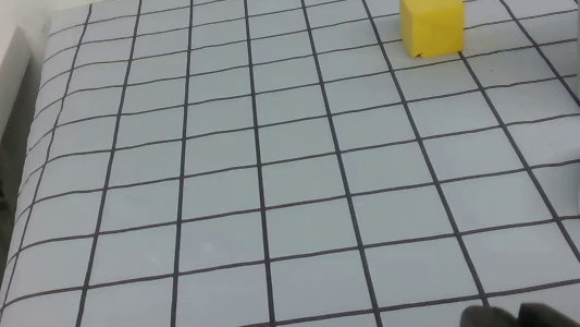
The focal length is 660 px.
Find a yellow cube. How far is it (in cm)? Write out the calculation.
Position in the image: (433, 9)
Endpoints: (402, 23), (463, 18)
Size in pixels = √((463 - 402)² + (23 - 18)²) = 61 px
Physical size ≈ 4.2 cm
Distance from the camera = focal length · physical size / size in pixels = 660 · 4.2 / 61 = 45.4 cm
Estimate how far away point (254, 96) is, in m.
0.480
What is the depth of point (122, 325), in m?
0.339
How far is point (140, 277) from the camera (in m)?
0.362
